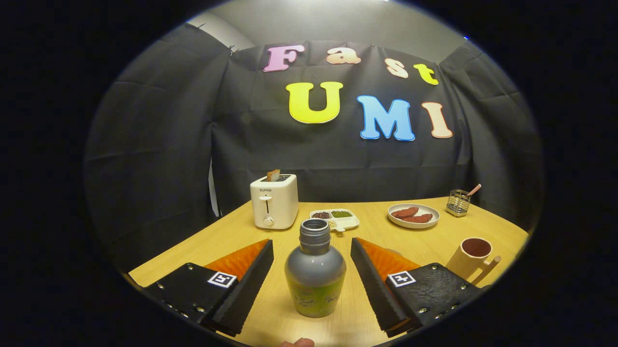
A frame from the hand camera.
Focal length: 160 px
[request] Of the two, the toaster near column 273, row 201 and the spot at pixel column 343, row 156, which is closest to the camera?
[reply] The toaster near column 273, row 201.
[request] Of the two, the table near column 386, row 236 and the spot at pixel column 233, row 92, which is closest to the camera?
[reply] The table near column 386, row 236.
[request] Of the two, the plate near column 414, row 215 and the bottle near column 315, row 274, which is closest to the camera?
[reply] The bottle.
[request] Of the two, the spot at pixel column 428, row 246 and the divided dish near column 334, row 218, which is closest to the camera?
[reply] The spot at pixel column 428, row 246.
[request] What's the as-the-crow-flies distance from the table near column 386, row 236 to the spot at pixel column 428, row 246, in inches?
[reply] ~5 in.
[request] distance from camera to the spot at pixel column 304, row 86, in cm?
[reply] ~73 cm.
